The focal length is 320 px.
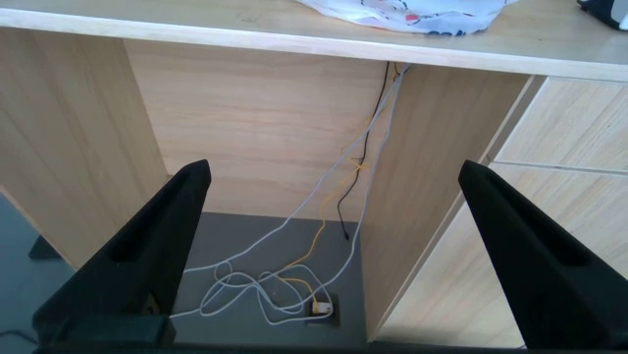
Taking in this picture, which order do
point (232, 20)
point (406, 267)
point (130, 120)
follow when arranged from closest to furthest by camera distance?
point (232, 20)
point (406, 267)
point (130, 120)

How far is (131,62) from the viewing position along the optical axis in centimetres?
87.7

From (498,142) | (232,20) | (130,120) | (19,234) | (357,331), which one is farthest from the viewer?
(19,234)

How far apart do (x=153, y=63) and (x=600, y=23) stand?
0.927m

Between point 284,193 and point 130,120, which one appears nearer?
point 130,120

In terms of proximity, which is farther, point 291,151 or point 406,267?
point 291,151

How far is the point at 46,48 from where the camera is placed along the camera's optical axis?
614mm

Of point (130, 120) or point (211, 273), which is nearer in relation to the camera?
point (130, 120)

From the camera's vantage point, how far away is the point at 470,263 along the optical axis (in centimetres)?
64.4

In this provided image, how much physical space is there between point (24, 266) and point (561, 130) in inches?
61.04

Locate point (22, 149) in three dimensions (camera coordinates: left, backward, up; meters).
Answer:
(0.515, -0.584, 0.063)

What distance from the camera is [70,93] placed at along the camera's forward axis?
2.231 ft

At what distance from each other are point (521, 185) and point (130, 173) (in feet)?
3.065

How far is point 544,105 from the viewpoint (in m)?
0.384

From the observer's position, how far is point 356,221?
1324 millimetres

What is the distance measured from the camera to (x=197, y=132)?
103.7 cm

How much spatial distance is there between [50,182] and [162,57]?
0.412 metres

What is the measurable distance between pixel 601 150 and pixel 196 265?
113.3 cm

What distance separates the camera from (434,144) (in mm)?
642

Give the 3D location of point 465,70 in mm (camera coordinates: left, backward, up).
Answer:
(-251, -539, 189)

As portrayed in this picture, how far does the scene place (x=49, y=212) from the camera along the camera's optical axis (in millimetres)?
657

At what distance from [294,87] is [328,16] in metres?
0.544

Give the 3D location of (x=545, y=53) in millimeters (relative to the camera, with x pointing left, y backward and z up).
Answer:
(-252, -355, 143)
